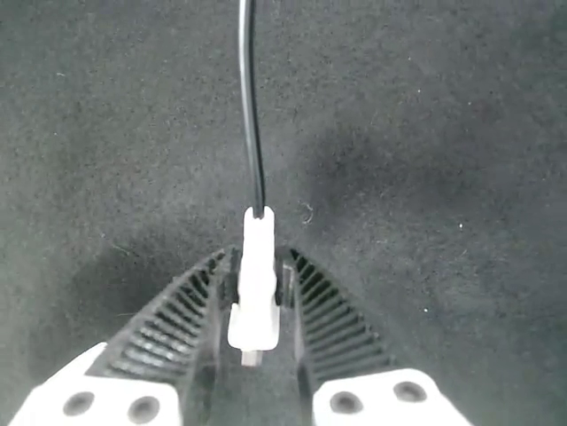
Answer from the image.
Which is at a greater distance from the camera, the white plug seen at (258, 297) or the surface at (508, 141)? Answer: The farther one is the surface at (508, 141).
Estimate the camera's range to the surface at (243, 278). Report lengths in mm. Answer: Somewhere near 121 mm.
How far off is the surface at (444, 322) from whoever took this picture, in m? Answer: Roughly 0.161 m.
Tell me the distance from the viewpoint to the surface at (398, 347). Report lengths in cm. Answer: It's 8.7 cm away.
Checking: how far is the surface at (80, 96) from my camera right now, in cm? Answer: The camera is 19.5 cm from the surface at (80, 96).
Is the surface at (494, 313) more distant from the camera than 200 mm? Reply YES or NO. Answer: NO.
